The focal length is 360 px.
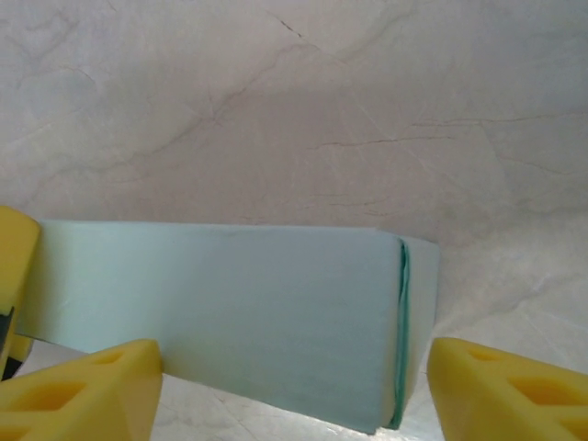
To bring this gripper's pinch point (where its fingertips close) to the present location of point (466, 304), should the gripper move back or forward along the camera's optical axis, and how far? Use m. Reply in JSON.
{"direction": "forward", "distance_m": 0.069}

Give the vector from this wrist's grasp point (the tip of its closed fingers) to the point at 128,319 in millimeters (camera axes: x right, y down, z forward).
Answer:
(-48, -7, 11)

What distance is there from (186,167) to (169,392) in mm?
147

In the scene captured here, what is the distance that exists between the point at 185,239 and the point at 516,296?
5.52 inches

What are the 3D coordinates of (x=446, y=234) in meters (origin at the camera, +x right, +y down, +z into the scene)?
(0.072, 0.006, 0.166)

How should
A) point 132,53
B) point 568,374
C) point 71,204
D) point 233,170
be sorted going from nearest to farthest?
1. point 568,374
2. point 233,170
3. point 132,53
4. point 71,204

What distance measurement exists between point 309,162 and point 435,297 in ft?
0.30

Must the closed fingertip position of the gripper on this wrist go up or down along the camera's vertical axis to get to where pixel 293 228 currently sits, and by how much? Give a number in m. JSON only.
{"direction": "up", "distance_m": 0.034}

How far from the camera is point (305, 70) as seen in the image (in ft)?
0.65

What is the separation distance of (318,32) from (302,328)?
171 millimetres

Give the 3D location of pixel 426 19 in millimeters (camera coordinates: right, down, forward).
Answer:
(66, -97, 172)

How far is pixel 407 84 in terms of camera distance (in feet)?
0.57

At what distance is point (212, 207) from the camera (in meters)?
0.22

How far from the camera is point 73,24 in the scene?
285 millimetres

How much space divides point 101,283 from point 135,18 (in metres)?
0.23

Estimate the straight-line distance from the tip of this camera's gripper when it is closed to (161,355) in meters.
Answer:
0.04

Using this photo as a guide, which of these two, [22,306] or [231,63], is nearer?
[22,306]

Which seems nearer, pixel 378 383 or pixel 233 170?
pixel 378 383

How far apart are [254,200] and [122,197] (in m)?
0.11

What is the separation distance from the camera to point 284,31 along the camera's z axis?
0.670 ft

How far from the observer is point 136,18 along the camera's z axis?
25.5 cm

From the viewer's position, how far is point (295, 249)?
0.276 ft

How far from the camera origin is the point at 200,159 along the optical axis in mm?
227

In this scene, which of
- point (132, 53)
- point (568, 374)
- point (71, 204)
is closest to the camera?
point (568, 374)

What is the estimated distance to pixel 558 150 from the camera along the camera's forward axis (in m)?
0.15

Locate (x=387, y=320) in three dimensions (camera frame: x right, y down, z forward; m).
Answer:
(0.020, 0.020, 0.074)
